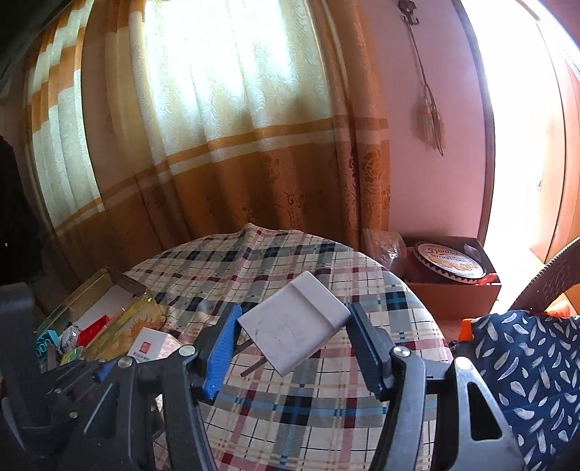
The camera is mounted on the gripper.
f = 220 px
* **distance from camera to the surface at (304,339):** 9.9 centimetres.
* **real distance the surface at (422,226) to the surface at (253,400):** 77.0 centimetres.
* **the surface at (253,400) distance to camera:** 14.6 centimetres.
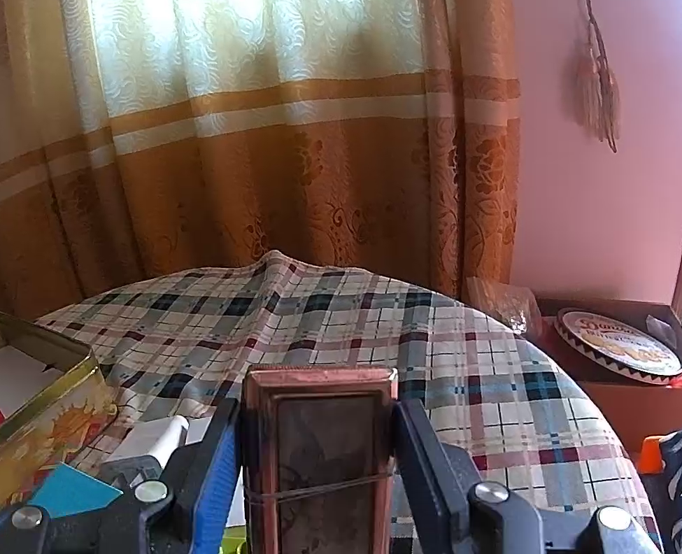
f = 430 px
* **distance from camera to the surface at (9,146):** 57.2 centimetres.
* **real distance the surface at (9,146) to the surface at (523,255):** 96.0 centimetres.
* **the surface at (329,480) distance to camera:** 10.6 centimetres.
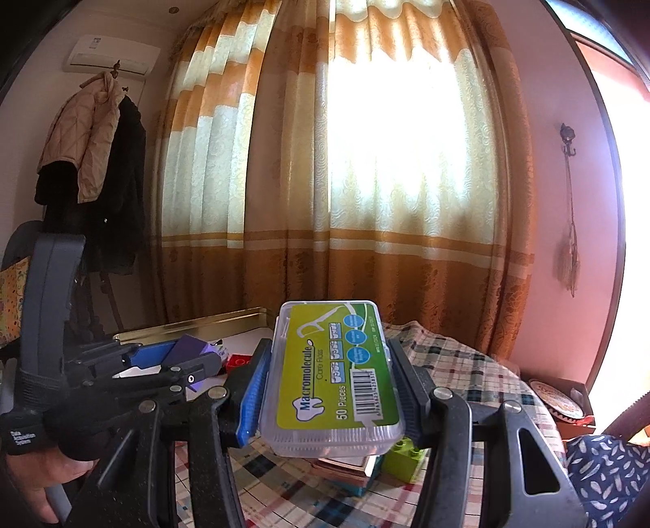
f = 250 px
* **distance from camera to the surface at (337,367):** 9.3 centimetres.
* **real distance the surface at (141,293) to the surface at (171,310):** 41.9 centimetres.
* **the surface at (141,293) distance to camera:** 145.1 centimetres.
